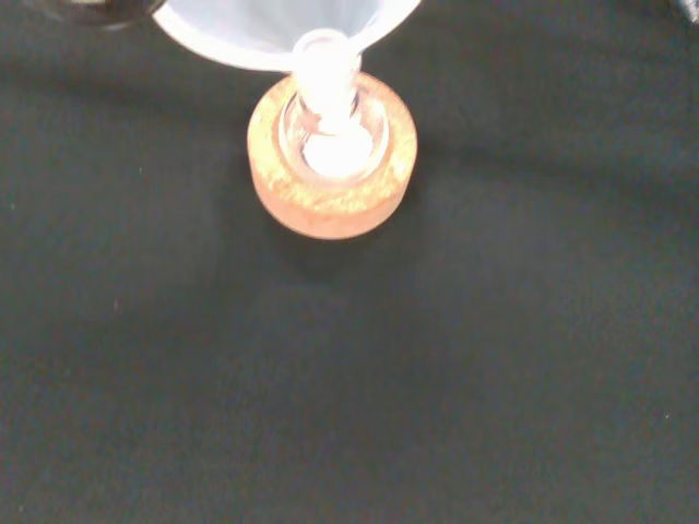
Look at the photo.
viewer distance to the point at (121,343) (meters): 0.298
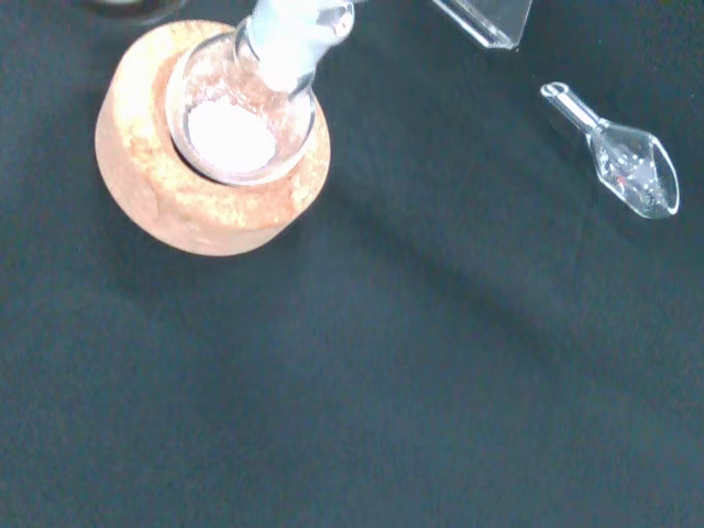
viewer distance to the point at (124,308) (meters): 0.225
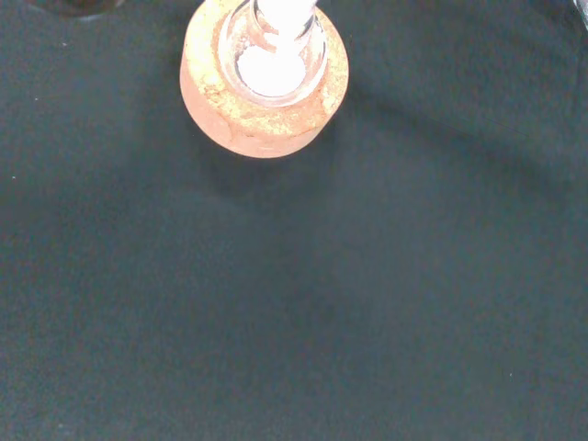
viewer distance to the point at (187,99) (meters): 0.269
